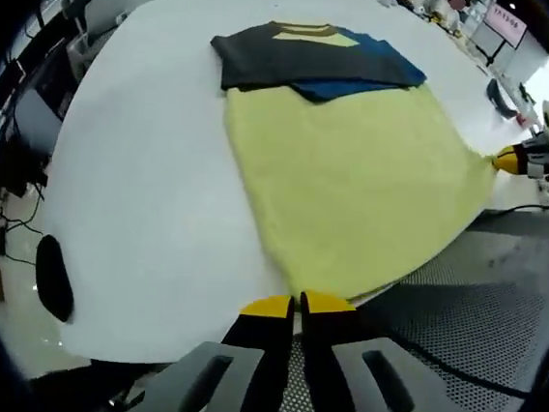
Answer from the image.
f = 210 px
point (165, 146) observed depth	18.9 cm.
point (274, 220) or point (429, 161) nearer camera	Point (274, 220).
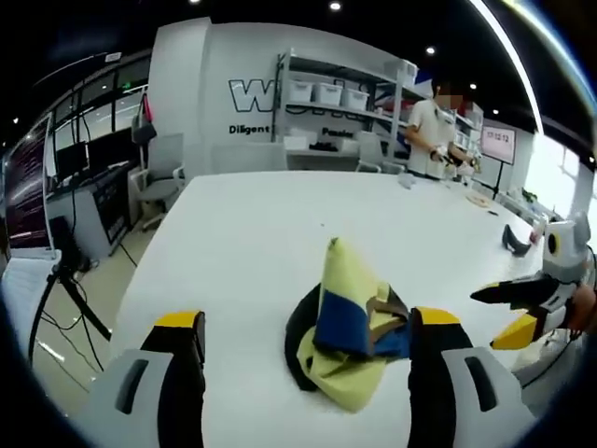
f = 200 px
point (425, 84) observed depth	251.5 cm.
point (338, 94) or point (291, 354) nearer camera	Point (291, 354).
